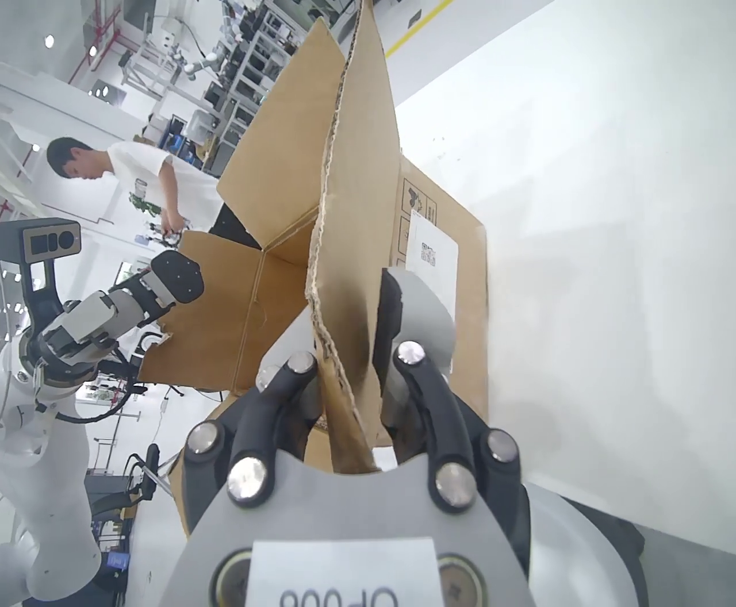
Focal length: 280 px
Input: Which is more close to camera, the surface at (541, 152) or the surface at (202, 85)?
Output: The surface at (541, 152), it seems.
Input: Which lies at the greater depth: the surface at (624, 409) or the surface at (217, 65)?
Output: The surface at (217, 65).
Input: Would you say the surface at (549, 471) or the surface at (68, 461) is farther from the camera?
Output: The surface at (68, 461) is the more distant one.
